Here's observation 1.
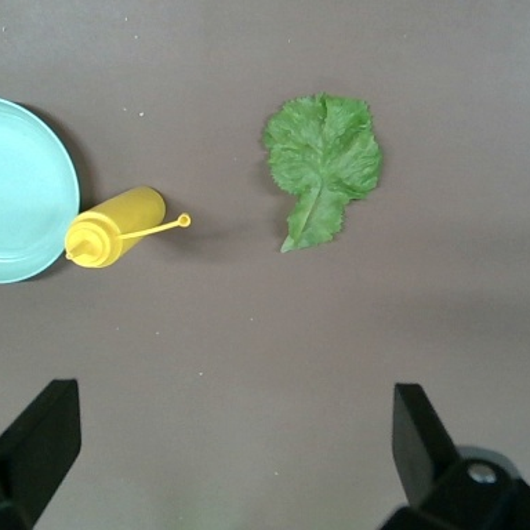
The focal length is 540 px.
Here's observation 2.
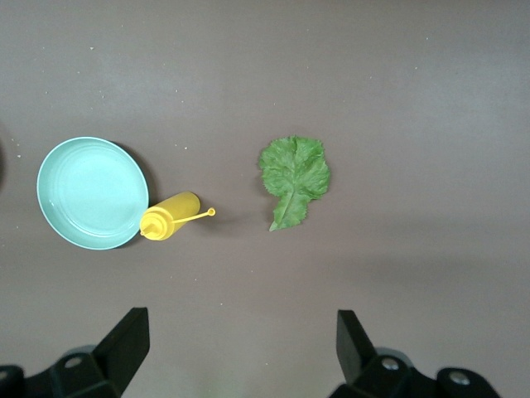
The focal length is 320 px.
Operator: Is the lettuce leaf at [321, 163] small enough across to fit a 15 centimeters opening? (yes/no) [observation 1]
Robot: Yes
